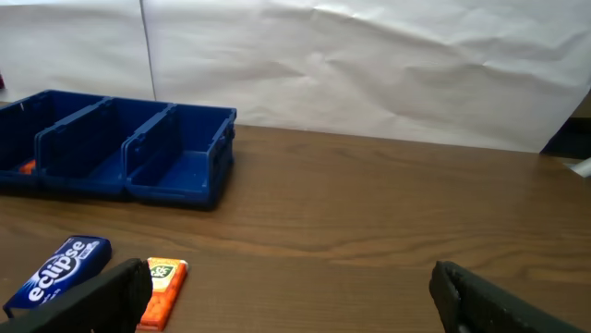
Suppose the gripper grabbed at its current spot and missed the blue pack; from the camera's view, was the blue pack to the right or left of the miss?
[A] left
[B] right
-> A
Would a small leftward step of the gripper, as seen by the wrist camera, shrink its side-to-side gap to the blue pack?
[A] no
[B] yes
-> B
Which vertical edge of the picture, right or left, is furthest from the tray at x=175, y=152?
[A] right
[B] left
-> A
